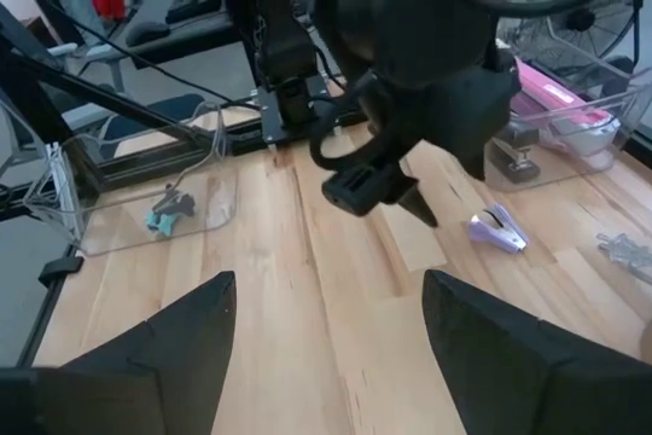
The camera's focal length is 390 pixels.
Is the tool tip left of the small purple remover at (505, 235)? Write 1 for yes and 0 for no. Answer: 1
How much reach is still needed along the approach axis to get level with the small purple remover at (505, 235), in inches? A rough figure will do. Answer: 11 inches
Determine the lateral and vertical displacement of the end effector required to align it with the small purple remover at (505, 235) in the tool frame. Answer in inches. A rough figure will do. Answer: right 8 inches and down 4 inches
